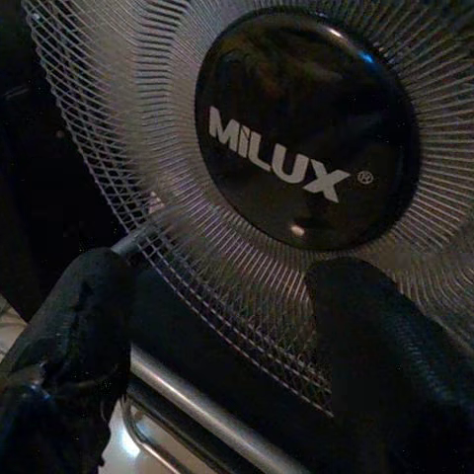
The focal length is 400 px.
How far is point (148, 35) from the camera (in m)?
0.190
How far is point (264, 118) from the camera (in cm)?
14.7
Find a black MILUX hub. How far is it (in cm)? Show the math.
Location: (308, 127)
Endpoints: (203, 60), (406, 207)
Size in the image = sqrt((406 - 203)^2 + (207 - 60)^2) = 251 px
True size ≈ 9.1 cm
Distance from the camera = focal length * true size / size in the image = 400 * 9.1 / 251 = 14.5 cm
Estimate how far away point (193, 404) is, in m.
0.351
